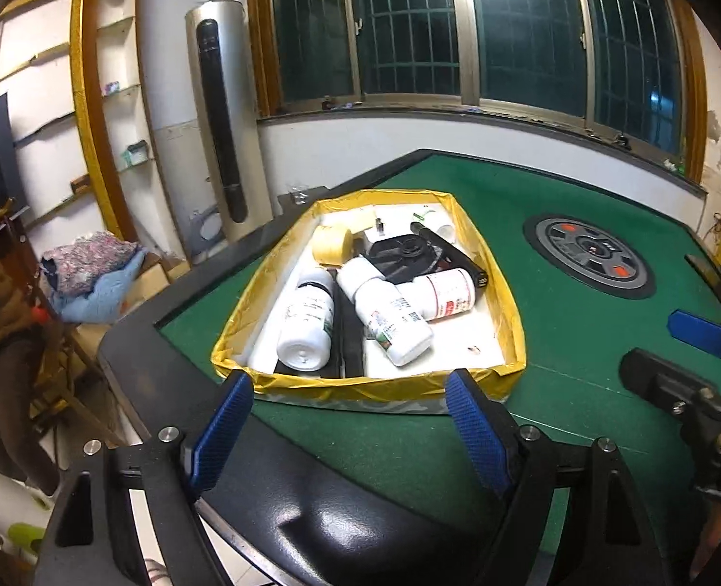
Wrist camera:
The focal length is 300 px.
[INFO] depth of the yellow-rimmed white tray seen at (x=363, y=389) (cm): 14.3
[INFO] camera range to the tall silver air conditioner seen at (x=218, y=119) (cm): 128.7
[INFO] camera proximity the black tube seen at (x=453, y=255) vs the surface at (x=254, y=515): surface at (x=254, y=515)
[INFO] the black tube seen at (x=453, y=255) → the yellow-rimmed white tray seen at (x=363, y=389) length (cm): 14.7
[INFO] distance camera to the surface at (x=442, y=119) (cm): 119.4
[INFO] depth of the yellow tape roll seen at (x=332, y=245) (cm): 27.4
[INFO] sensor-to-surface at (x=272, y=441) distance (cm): 14.7
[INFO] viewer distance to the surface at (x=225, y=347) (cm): 16.8
